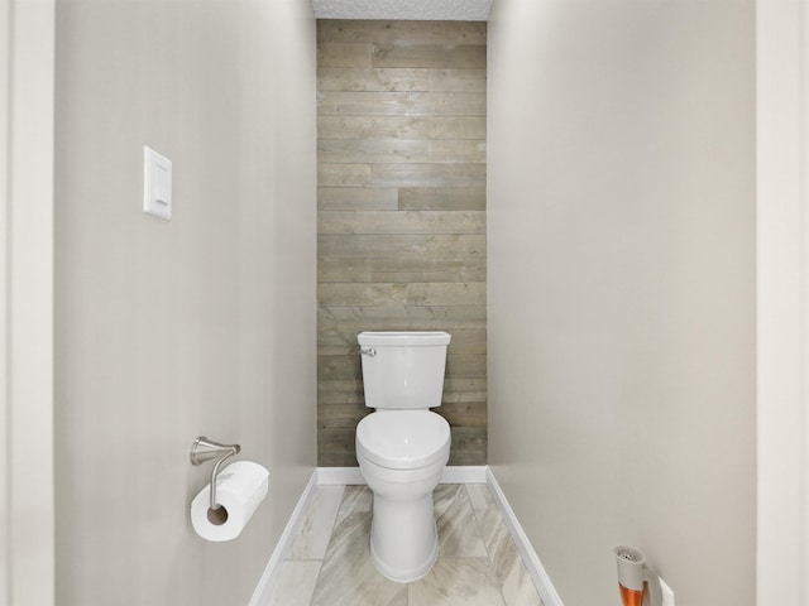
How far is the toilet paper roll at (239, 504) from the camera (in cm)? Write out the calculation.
Opposite edges: (253, 462), (202, 538)
Physical size: about 18.8 cm
Size in the image = sqrt((253 - 202)^2 + (538 - 462)^2) = 92 px
Focal length: about 410 px
Distance = focal length * physical size / size in the image = 410 * 18.8 / 92 = 83.8 cm
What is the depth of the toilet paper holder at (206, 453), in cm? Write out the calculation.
Opposite edges: (236, 443), (210, 510)
Physical size: about 15.5 cm
Size in the image = sqrt((236 - 210)^2 + (510 - 443)^2) = 72 px
Distance = focal length * physical size / size in the image = 410 * 15.5 / 72 = 88.3 cm
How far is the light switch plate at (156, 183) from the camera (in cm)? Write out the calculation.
Opposite edges: (158, 152), (158, 217)
Physical size: about 11.7 cm
Size in the image = 217 - 152 = 65 px
Distance = focal length * physical size / size in the image = 410 * 11.7 / 65 = 73.8 cm
